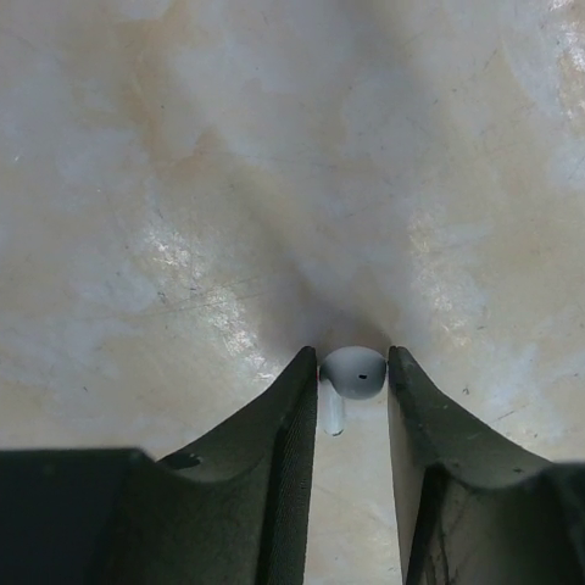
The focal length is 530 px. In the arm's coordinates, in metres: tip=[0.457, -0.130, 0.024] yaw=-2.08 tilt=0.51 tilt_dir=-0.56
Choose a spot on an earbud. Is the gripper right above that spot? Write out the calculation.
Earbud: at (352, 372)
Going straight down, the gripper lands at: (353, 360)
Gap right in the picture ≈ 0.000 m
Gap up in the picture ≈ -0.004 m
Picture right, in the arm's axes = (cos(yaw), sin(yaw)) = (cos(-2.08), sin(-2.08)) = (-0.487, -0.873)
Picture up, in the arm's axes = (-sin(yaw), cos(yaw)) = (0.873, -0.487)
Move = gap right × picture right + gap up × picture up = 0.000 × (-0.487, -0.873) + (-0.004) × (0.873, -0.487) = (-0.003, 0.002) m
New position = tip + move = (0.457, -0.130) + (-0.003, 0.002) = (0.454, -0.128) m
Distance to move = √((-0.003)² + 0.002²) = 0.004 m
Lined up (within 0.02 m)? 0.004 < 0.02, so yes
